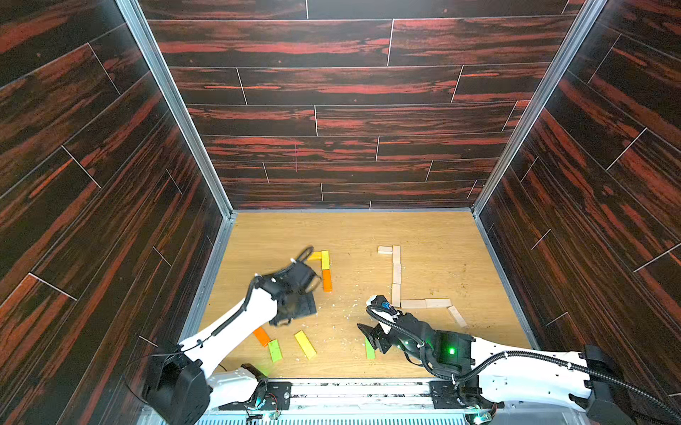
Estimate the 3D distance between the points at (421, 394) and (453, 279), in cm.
42.4
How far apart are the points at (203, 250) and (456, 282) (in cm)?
100.1
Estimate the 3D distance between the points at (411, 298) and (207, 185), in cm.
93.7
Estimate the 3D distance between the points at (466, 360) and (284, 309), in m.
0.390
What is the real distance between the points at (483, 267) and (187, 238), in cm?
113.4
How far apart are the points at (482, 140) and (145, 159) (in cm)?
111.8
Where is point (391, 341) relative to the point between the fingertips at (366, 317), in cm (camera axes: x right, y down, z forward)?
4.9, 2.6, -10.3
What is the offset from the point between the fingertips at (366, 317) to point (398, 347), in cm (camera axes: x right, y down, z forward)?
6.3, 3.2, -12.1
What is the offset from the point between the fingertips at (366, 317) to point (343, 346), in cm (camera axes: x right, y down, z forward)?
-6.4, 12.5, 10.2
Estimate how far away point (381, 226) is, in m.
1.160
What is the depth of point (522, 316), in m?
0.945
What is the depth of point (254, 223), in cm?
118.2
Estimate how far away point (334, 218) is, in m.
1.212
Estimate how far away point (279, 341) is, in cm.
85.2
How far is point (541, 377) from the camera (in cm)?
45.8
